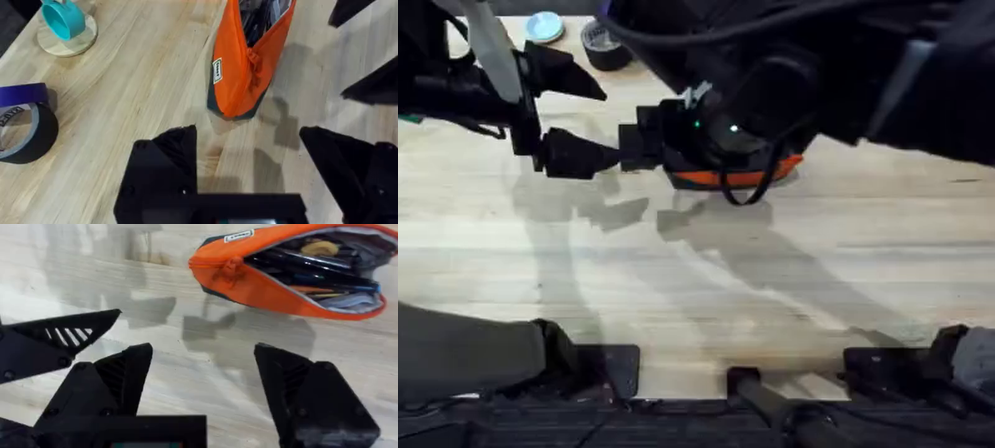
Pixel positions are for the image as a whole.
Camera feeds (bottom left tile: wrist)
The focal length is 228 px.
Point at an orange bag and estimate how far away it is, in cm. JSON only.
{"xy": [267, 283], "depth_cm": 24.0}
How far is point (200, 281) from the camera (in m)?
0.302
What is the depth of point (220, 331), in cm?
35.2
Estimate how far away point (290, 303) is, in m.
0.247
